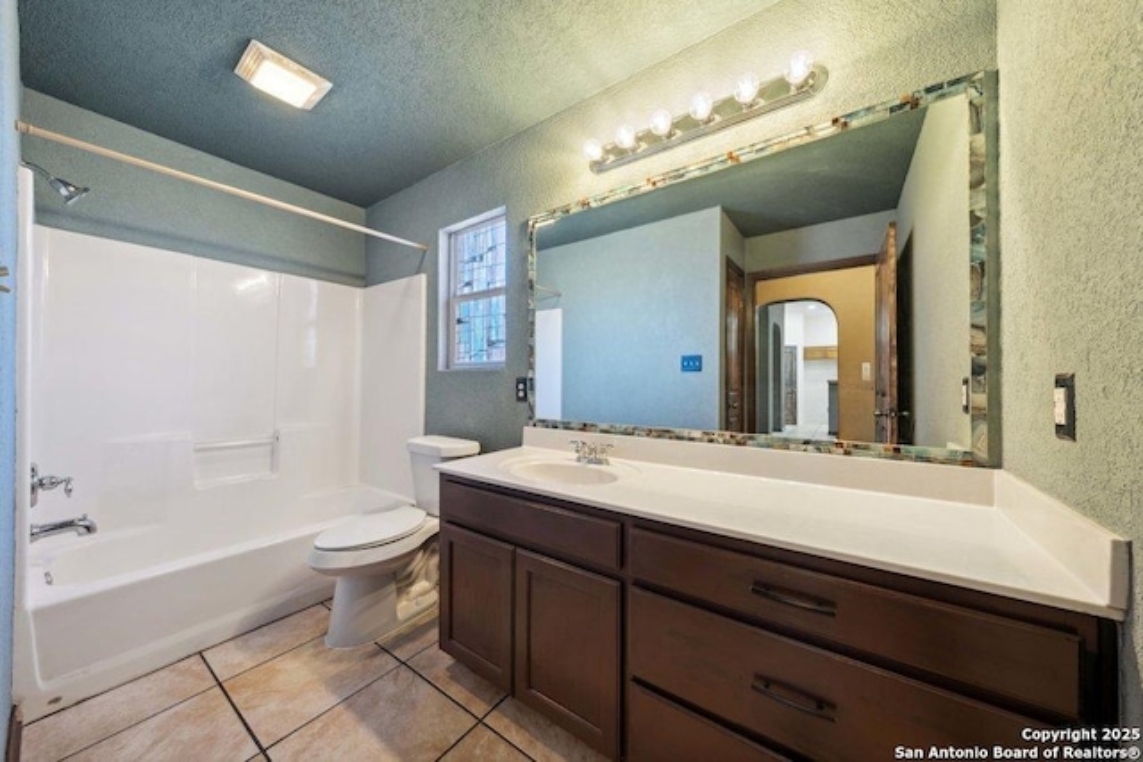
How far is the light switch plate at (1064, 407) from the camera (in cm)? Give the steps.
Opposite edges: (1064, 372), (1064, 439)
True size ≈ 11.7 cm
Size in the image = 439 − 372 = 67 px
Focal length ≈ 410 px
Depth = focal length × true size / size in the image = 410 × 11.7 / 67 = 71.6 cm
